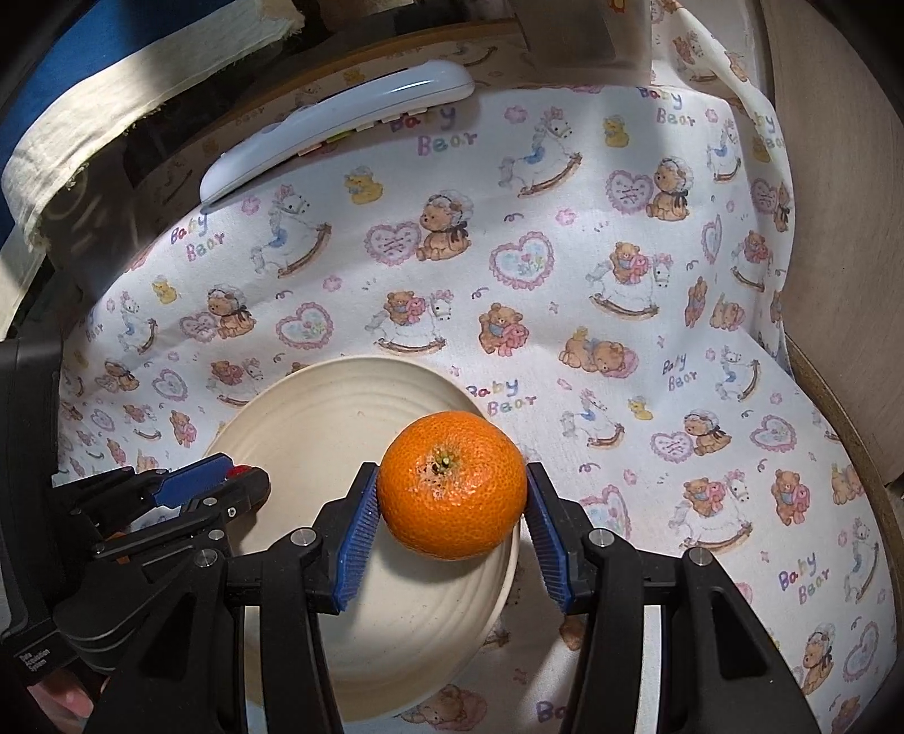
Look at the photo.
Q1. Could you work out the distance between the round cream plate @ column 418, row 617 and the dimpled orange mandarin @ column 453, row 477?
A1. About 2.9 inches

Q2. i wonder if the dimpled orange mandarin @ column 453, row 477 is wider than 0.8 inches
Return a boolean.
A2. True

